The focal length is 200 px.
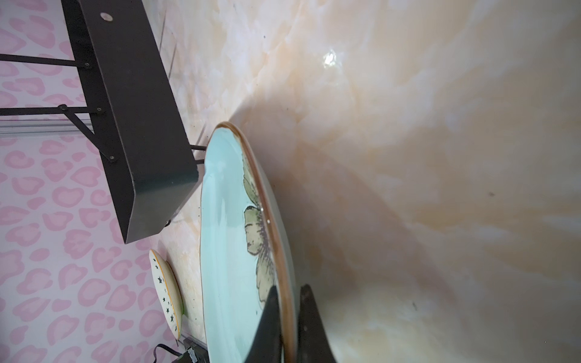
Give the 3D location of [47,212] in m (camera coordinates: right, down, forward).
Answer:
(-0.745, 0.086, 0.627)

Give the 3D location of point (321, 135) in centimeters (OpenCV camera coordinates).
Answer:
(1.7, -2.3, 10.7)

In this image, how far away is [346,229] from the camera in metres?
0.11

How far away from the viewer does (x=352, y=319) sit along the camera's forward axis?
0.12 m

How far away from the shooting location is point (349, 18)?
0.09 metres

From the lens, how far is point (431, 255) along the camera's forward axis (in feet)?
0.26

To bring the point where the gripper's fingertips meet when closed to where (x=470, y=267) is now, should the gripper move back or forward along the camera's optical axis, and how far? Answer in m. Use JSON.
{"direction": "back", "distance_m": 0.022}

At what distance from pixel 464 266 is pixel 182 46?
270mm

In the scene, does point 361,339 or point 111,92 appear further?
point 111,92

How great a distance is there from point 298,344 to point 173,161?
0.537ft

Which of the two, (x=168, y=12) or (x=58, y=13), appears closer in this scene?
(x=168, y=12)

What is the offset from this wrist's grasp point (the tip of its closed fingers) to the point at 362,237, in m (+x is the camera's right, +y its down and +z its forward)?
(0.038, -0.025, 0.006)

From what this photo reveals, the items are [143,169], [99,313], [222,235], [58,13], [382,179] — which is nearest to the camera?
[382,179]

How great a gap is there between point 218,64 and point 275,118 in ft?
0.26

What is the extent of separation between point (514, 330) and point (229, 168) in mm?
164

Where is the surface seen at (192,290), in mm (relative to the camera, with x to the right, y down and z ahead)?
(-182, 192, 386)

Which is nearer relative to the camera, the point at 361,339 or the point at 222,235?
the point at 361,339

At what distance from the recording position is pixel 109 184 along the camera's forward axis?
36.8 cm

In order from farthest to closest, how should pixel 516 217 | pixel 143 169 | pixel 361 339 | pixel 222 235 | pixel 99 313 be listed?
pixel 99 313, pixel 222 235, pixel 143 169, pixel 361 339, pixel 516 217

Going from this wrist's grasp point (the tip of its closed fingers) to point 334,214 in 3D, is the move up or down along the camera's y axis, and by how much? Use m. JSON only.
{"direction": "up", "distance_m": 0.034}

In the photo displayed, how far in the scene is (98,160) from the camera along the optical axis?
744 millimetres

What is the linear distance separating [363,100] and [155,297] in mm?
886

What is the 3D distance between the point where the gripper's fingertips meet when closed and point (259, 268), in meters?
0.07

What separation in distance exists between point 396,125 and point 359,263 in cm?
6.5

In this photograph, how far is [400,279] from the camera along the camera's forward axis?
0.09 metres

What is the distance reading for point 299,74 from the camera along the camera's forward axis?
11.0cm

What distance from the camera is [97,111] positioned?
38.8cm
